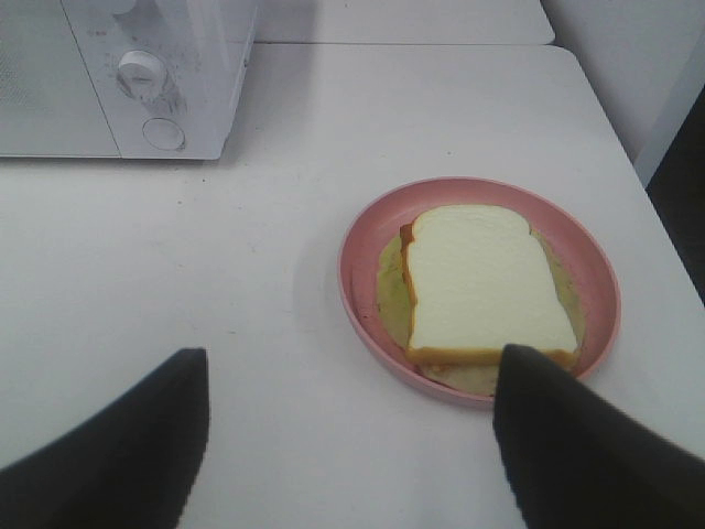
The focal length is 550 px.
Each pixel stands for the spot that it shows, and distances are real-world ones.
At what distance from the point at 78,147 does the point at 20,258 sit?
11.6 cm

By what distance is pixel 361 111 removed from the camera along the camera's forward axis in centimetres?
60.3

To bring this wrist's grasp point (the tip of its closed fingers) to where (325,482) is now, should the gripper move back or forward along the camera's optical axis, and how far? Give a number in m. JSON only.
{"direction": "forward", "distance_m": 0.220}

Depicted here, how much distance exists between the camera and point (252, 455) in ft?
1.15

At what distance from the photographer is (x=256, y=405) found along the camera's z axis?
1.227 feet

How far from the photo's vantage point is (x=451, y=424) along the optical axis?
1.198ft

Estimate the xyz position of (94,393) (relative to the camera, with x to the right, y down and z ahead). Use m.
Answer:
(-0.176, 0.103, 0.379)

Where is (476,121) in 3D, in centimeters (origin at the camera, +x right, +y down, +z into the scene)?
(13.4, -13.0, 59.3)

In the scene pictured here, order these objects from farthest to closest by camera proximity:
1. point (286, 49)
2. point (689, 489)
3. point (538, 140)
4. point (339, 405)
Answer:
point (286, 49) > point (538, 140) > point (339, 405) > point (689, 489)

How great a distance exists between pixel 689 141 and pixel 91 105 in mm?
566

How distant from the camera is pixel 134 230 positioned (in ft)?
1.58

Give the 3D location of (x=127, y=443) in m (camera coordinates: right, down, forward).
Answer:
(-0.032, 0.029, 0.080)

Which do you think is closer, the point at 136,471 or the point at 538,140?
the point at 136,471

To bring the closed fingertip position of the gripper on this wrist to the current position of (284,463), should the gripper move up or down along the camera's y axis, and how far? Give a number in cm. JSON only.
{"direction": "down", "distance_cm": 10.7}

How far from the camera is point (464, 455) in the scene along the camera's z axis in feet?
1.15

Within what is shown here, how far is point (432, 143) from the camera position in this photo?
566 mm

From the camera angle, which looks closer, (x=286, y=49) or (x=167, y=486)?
(x=167, y=486)

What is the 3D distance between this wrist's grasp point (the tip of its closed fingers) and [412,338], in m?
0.24

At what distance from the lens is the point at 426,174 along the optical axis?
53.5 centimetres

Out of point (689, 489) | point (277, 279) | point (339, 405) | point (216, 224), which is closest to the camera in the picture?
point (689, 489)

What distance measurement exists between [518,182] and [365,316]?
21.8 centimetres

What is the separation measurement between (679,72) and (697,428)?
32.1cm

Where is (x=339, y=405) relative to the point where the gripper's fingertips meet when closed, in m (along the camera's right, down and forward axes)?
(-0.009, 0.079, 0.253)

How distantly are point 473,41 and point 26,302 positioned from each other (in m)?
0.58

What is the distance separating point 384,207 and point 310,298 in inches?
4.01

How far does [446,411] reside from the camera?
371mm
